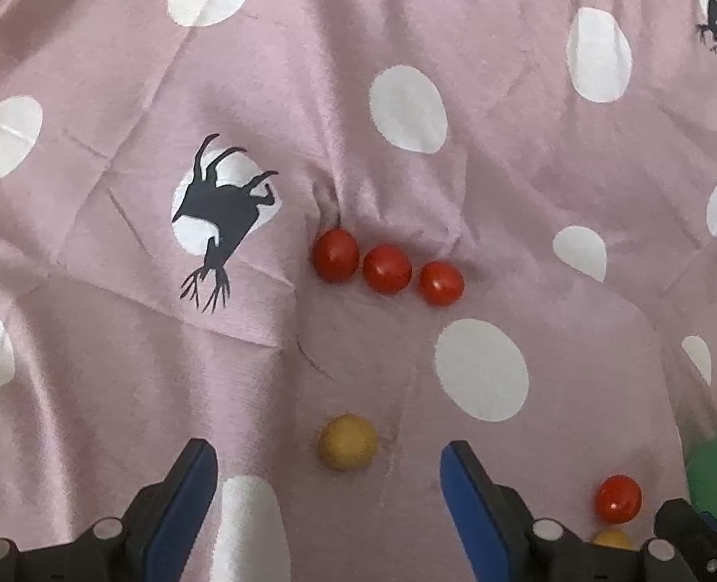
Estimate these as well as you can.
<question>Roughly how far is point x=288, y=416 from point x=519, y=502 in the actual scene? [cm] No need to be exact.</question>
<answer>11</answer>
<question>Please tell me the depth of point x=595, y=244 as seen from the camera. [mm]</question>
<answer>329</answer>
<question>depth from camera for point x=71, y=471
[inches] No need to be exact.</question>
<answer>5</answer>
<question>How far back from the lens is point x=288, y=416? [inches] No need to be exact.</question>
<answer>7</answer>
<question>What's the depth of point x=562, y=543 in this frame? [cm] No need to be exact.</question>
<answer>6</answer>
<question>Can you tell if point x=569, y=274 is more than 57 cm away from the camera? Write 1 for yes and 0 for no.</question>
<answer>0</answer>
